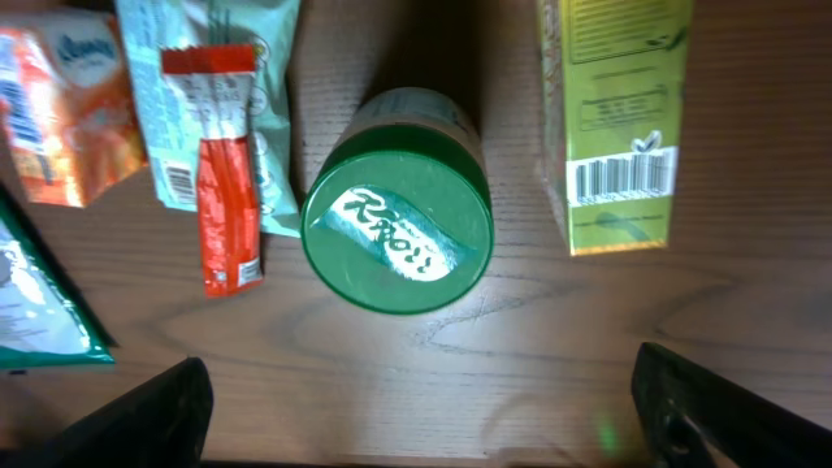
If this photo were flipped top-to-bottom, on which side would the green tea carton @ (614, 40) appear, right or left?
right
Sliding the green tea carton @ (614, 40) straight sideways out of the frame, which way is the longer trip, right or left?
left
